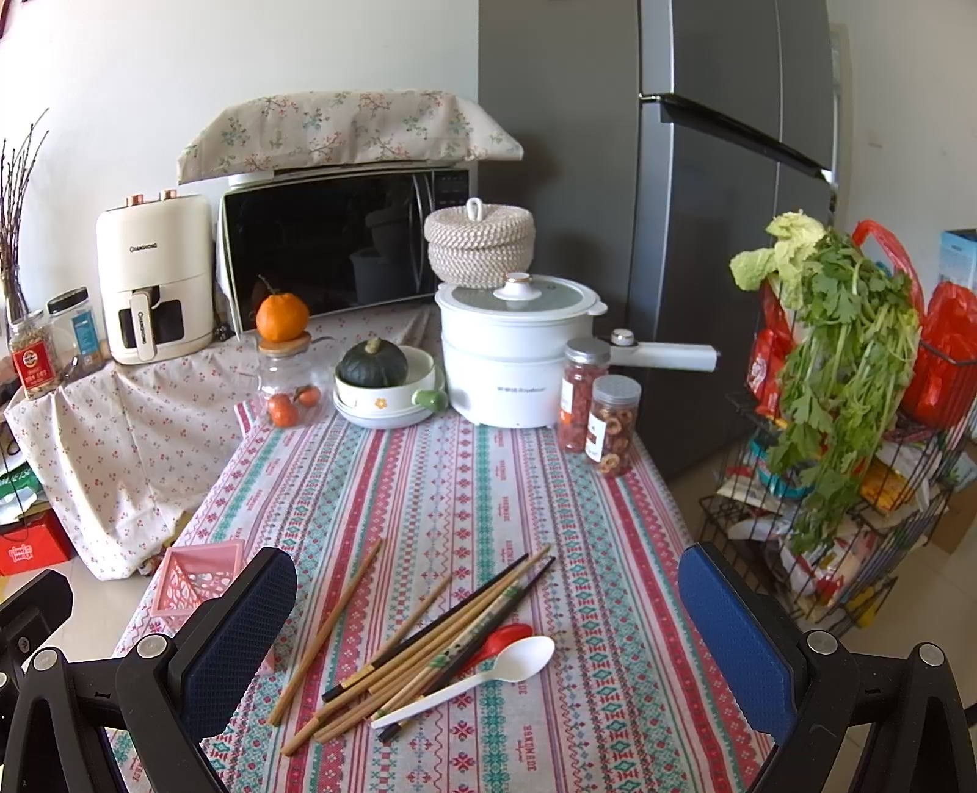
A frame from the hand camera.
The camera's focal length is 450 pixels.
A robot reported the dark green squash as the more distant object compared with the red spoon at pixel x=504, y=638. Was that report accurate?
yes
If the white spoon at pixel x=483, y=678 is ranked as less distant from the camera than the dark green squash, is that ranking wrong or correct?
correct
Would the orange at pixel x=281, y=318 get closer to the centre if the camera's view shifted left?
yes
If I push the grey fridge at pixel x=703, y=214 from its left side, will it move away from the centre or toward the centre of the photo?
away from the centre
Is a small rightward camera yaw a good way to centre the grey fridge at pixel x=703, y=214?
yes
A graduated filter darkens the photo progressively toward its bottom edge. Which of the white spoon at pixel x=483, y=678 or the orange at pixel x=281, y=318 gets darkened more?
the white spoon
